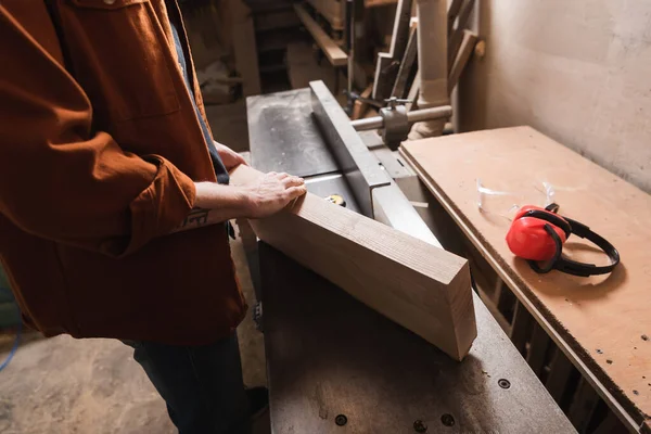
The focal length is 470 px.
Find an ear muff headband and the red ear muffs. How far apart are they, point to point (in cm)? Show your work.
Ear muff headband: at (559, 245), depth ≈ 79.7 cm
Red ear muffs: at (551, 239), depth ≈ 80.8 cm
Difference across the image ≈ 1.3 cm
Depth difference = 80.8 − 79.7 = 1.1 cm
Total distance = √(difference across the image² + depth difference²) = √(1.3² + 1.1²) = 1.7 cm
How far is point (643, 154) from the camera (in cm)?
105.3
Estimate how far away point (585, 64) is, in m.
1.183
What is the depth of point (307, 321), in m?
0.747
